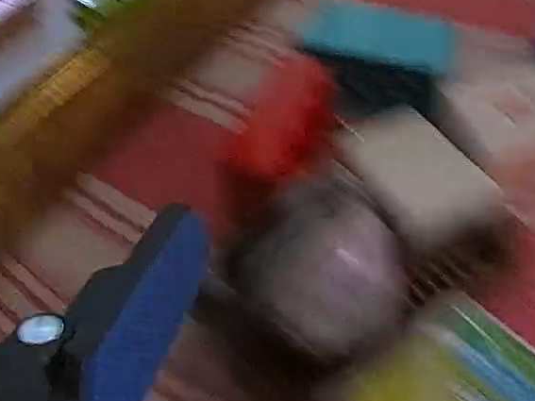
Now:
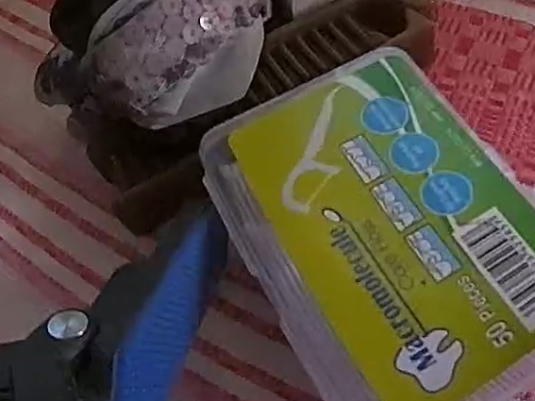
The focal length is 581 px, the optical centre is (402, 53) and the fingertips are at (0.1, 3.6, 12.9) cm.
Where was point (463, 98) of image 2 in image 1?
out of view
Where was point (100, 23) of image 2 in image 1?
[251, 253]
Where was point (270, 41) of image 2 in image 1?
[398, 275]
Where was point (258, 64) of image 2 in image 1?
[391, 298]
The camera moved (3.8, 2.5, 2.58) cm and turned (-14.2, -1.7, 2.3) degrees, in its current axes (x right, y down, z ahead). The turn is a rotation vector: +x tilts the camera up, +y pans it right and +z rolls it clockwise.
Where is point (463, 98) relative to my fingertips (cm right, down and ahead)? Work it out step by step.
Same point in image 1: out of view, so can't triangulate
Estimated depth ≈ 15.2 cm
Right of the camera = (x - centre x) · depth / focal length = (463 - 402) · 15.2 / 581 = 1.6 cm
Down from the camera = (y - centre y) · depth / focal length = (98 - 53) · 15.2 / 581 = 1.2 cm
From the fingertips = (right, down, depth) - fingertips = (1.6, 1.2, 15.2) - (0.1, 3.6, 12.9) = (1.5, -2.4, 2.3) cm
If I closed now, would that point be between the fingertips? no
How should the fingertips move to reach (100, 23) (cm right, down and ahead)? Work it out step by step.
Same point in image 1: (251, 253)
Lens distortion: too large to triangulate
Estimated depth ≈ 11.4 cm
Right of the camera ≈ -6.6 cm
Down from the camera ≈ -0.7 cm
From the fingertips = (right, down, depth) - fingertips = (-6.6, -0.7, 11.4) - (0.1, 3.6, 12.9) = (-6.7, -4.3, -1.5) cm
If I closed now, would that point be between the fingertips? no
